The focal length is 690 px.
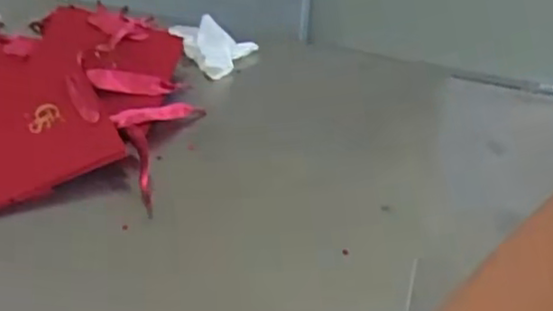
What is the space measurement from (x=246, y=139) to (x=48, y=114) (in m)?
0.189

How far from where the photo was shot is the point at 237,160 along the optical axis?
660mm

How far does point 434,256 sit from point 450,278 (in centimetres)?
2.8

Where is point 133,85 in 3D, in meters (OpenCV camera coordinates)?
(-0.140, -0.069, 0.666)

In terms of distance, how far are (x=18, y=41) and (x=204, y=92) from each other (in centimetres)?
20.4

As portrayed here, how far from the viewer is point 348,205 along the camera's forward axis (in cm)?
70.2

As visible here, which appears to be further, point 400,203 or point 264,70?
point 264,70

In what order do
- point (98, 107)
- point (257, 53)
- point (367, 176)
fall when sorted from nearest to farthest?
point (98, 107), point (367, 176), point (257, 53)

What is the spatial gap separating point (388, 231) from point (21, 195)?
1.189 ft

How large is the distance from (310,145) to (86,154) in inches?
8.37

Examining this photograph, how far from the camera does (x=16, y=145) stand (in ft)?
1.976

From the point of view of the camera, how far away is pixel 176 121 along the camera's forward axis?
26.44 inches

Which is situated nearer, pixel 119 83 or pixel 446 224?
pixel 119 83

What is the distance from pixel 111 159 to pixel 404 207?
0.303 m

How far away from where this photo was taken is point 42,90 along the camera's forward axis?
634 mm

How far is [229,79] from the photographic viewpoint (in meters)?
0.749

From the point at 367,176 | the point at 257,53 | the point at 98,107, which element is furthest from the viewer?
the point at 257,53

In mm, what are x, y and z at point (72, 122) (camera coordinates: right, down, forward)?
(-187, -31, 621)

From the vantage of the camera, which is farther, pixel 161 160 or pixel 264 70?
pixel 264 70

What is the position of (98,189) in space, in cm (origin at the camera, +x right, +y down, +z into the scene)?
(-16.1, 3.1, 61.7)

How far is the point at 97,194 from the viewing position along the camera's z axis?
0.616m

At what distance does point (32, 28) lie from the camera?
2.583 ft

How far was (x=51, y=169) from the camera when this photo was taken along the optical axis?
59.5cm
